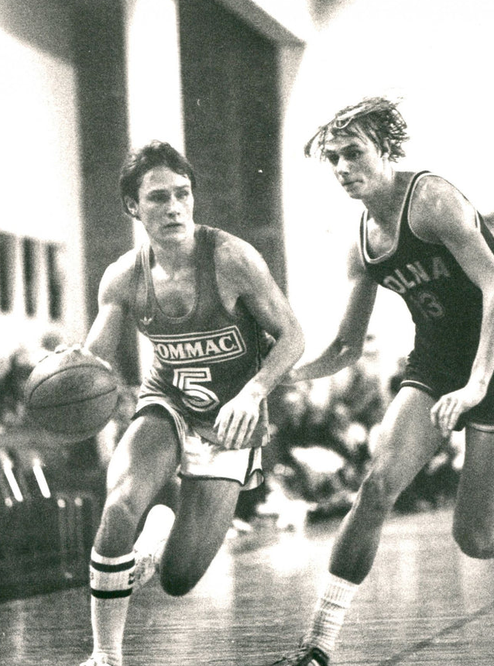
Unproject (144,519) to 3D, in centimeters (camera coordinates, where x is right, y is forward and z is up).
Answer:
(-32, 338, -57)

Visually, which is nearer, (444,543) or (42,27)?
(42,27)

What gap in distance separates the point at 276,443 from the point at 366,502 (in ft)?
1.62

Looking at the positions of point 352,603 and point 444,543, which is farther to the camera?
point 444,543

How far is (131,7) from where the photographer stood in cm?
359

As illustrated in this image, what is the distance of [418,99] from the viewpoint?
3.35m

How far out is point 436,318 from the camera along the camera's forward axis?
3280mm

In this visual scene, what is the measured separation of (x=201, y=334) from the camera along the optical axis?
3376 mm

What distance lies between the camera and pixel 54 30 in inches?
139

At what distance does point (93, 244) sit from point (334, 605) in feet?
4.39

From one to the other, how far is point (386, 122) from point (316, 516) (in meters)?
1.66

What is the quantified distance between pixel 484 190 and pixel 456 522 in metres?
1.01

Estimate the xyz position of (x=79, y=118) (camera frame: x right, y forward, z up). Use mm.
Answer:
(-534, 3542, 682)

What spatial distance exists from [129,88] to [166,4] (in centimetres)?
31

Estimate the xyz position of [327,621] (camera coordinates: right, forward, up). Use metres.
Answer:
(0.24, 3.22, -0.85)

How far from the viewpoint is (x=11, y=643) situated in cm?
356

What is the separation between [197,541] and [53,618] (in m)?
0.67

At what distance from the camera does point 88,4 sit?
11.8 feet

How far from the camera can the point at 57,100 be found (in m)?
3.56

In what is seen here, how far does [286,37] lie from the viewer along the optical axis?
3.50m
